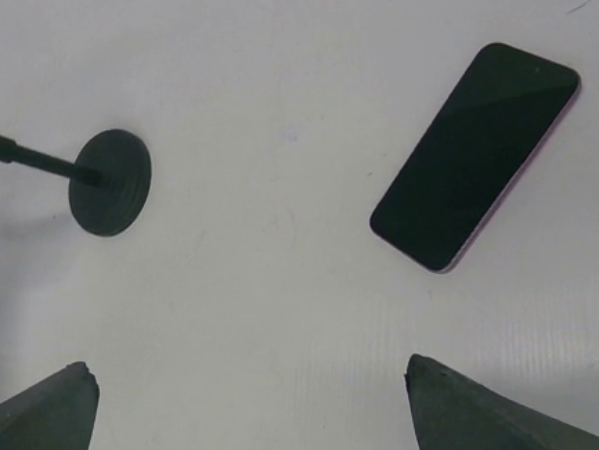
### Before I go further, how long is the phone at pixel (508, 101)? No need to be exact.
14 cm.

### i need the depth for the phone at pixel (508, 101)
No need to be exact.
34 cm.

